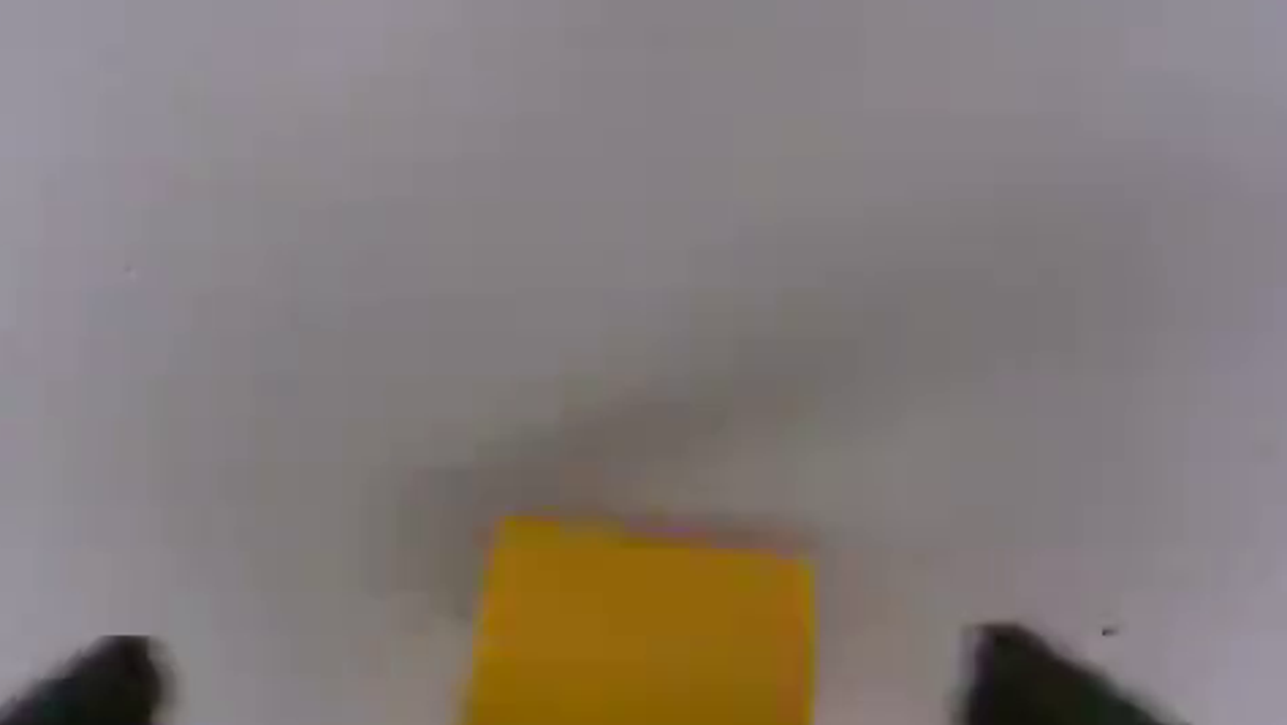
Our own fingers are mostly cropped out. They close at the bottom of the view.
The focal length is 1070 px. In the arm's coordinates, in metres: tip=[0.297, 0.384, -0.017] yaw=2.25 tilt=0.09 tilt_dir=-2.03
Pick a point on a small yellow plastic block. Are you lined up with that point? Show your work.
Small yellow plastic block: pixel (631, 682)
Where the gripper would land: (570, 691)
Offset right in the picture ≈ 0.005 m
Offset up in the picture ≈ 0.002 m
Picture right, in the arm's axes = (cos(yaw), sin(yaw)) = (cos(2.25), sin(2.25)) = (-0.628, 0.778)
Picture up, in the arm's axes = (-sin(yaw), cos(yaw)) = (-0.778, -0.628)
Move = offset right · picture right + offset up · picture up = 0.005 · (-0.628, 0.778) + 0.002 · (-0.778, -0.628) = (-0.005, 0.003) m
Goal = tip + move = (0.297, 0.384) + (-0.005, 0.003) = (0.292, 0.387) m
Length of the move = √((-0.005)² + 0.003²) = 0.006 m
Lined up (within 0.02 m)? 0.006 < 0.02, so yes
